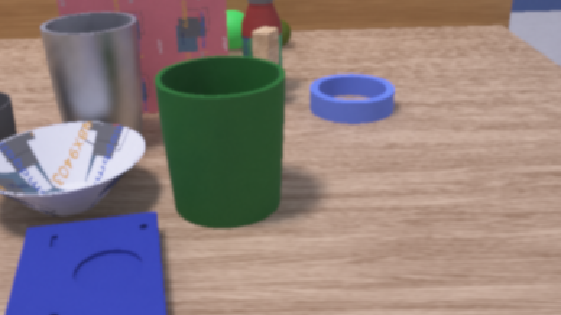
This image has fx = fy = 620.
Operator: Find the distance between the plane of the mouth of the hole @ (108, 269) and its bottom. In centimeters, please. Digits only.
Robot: 0.3
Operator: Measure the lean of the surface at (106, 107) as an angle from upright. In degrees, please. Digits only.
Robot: 4
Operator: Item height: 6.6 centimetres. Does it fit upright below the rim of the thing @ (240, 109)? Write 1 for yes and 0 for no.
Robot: 1
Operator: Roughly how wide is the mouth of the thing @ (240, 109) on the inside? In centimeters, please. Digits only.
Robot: 9.1
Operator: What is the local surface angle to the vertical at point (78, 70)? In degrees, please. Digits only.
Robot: 1
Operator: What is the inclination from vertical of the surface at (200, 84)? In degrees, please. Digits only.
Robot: 2
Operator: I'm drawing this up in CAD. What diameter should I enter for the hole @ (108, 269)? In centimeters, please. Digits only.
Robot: 4.4
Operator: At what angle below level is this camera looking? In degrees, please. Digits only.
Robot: 27
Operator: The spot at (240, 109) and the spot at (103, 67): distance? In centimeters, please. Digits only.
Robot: 17.9
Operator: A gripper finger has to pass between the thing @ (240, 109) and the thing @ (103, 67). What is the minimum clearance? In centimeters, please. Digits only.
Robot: 8.2
